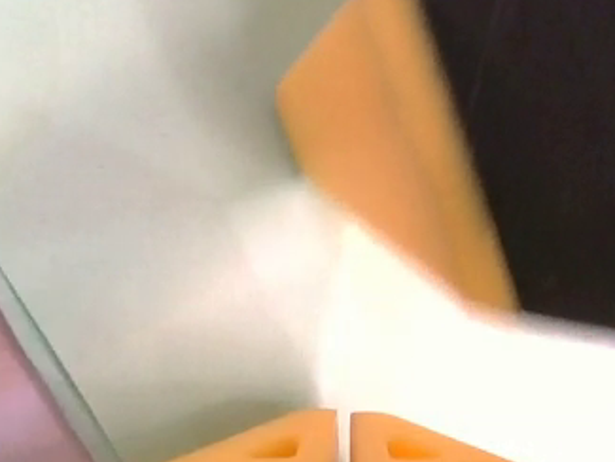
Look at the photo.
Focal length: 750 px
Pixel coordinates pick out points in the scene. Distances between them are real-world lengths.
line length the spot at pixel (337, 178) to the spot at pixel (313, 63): 0.6 in.
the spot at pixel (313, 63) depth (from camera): 3.3 in.
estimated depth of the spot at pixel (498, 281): 2.7 in.
